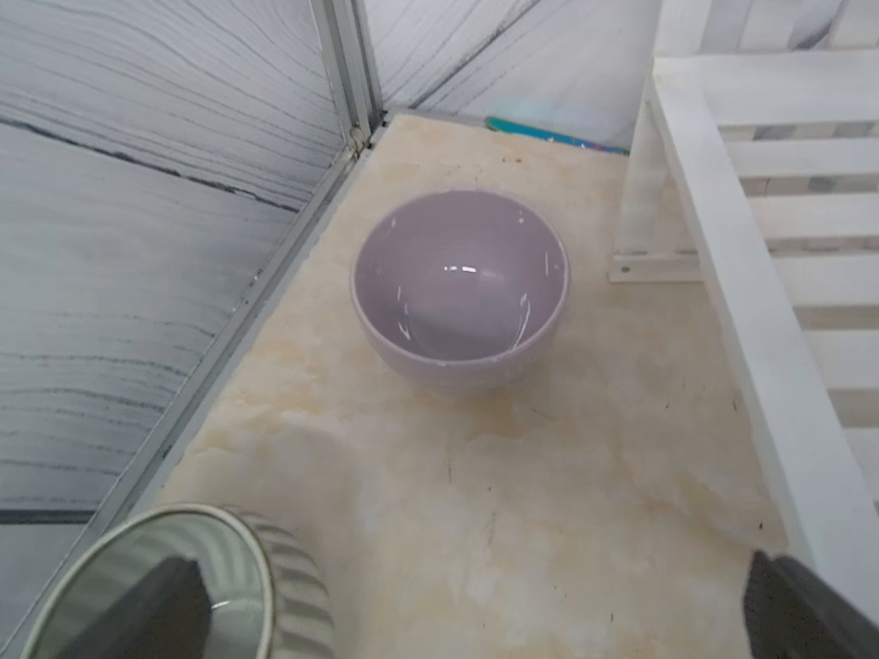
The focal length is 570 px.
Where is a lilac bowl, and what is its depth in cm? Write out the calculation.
Position in the image: (460, 280)
Edges: (426, 385), (490, 191)
Span in the image = sqrt((490 - 426)^2 + (385 - 191)^2) = 204 px
Real span: about 11.2 cm
Depth = focal length * real span / span in the image = 570 * 11.2 / 204 = 31.3 cm
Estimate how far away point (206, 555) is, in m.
0.23
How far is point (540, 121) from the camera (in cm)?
47.0
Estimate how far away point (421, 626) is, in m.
0.25
